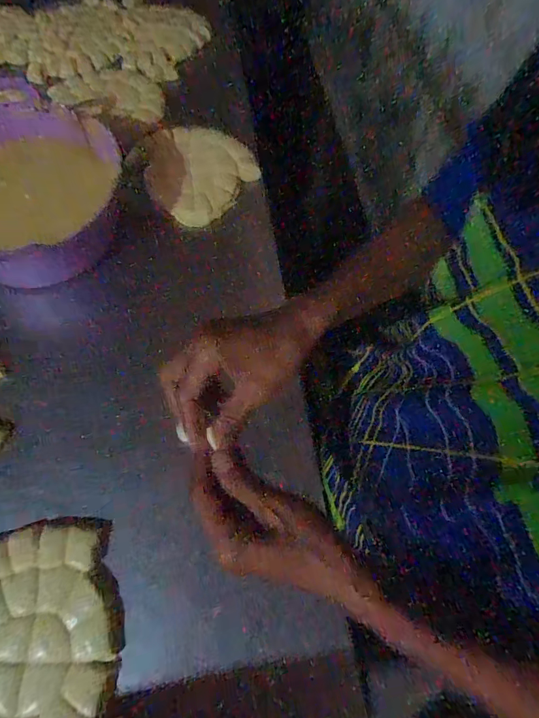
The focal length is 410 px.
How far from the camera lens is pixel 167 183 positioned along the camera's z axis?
0.640 meters

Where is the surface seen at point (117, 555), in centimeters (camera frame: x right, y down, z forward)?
(-16.8, 21.5, 44.8)

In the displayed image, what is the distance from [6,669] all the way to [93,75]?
893mm

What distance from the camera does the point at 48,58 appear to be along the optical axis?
743mm

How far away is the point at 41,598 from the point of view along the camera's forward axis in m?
0.419

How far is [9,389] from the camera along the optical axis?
0.514 m

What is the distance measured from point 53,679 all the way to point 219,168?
69.1cm

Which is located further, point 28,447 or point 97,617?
point 28,447

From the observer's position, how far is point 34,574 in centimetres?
42.7

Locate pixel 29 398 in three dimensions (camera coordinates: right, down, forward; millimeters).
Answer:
(-311, 50, 517)

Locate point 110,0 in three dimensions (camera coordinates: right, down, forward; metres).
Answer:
(-0.338, -0.757, 0.821)

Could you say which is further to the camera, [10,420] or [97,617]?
[10,420]

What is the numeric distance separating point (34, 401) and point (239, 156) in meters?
0.492

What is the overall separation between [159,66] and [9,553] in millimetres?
860

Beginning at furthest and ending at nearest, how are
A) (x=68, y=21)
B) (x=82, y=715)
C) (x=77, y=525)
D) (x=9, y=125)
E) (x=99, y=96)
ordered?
1. (x=68, y=21)
2. (x=99, y=96)
3. (x=9, y=125)
4. (x=77, y=525)
5. (x=82, y=715)

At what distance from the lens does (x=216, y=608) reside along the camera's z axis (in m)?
0.445

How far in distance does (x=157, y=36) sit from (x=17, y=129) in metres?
0.390

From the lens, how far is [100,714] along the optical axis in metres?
0.378

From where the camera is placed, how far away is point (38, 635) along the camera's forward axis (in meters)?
0.408

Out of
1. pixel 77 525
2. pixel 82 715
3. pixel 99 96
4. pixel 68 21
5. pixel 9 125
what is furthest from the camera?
pixel 68 21

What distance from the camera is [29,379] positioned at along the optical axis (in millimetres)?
526

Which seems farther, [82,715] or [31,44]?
[31,44]

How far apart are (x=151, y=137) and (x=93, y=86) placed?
179 millimetres
